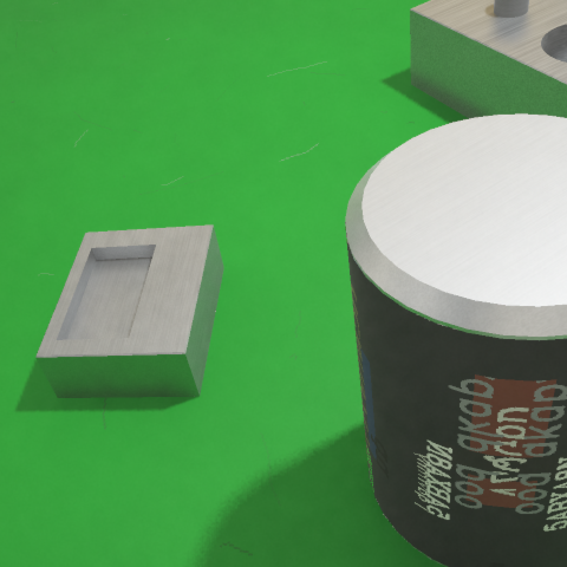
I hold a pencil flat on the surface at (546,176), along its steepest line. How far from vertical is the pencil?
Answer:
90 deg
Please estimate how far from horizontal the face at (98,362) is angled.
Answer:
89 deg
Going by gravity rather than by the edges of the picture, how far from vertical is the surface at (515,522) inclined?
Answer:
0 deg
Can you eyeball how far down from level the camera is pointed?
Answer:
43 deg
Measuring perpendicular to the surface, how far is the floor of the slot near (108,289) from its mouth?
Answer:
7 millimeters
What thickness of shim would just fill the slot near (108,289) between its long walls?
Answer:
29 millimeters
